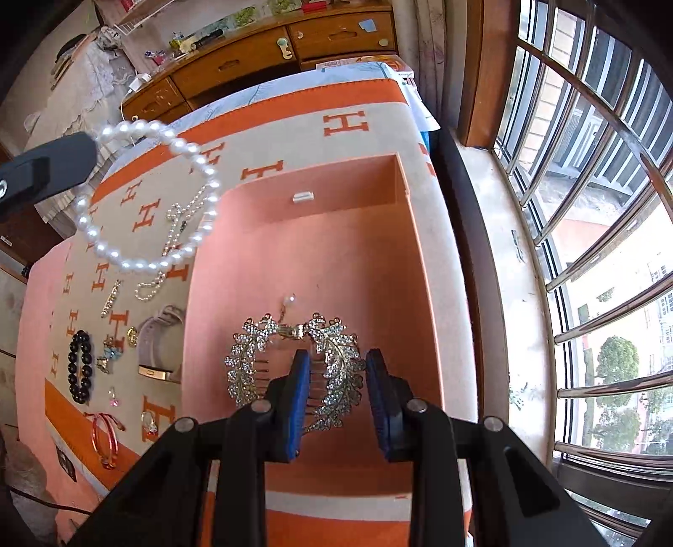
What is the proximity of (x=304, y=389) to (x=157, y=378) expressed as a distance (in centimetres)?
13.0

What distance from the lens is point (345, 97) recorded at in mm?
254

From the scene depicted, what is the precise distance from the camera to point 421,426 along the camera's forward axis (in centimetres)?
6.5

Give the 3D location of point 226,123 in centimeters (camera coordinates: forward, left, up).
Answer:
(29.2, 16.3, 24.3)

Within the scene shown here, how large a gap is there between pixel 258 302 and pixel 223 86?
1.045m

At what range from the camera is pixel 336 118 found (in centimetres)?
23.8

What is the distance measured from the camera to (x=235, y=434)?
6.1 cm

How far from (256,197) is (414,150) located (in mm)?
144

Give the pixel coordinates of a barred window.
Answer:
[589,211]

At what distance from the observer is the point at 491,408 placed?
0.485m

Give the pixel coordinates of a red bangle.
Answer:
[103, 440]

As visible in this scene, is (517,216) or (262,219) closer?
(262,219)

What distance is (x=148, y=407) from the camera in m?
0.161

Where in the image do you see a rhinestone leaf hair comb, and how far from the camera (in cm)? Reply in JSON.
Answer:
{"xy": [340, 359], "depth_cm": 12.6}

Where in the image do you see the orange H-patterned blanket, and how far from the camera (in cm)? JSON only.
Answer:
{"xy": [261, 122], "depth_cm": 26.7}

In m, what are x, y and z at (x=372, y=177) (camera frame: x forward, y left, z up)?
(0.155, -0.023, 0.073)

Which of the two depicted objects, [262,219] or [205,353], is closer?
[205,353]

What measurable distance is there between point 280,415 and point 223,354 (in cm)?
9.3

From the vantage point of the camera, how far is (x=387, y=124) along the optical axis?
0.220 metres

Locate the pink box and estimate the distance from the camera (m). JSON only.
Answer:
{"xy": [345, 253], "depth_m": 0.174}

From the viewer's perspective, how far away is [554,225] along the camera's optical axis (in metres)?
0.393

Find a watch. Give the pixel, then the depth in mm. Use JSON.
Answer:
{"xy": [153, 351], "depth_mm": 180}

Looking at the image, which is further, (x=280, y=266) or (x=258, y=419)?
(x=280, y=266)
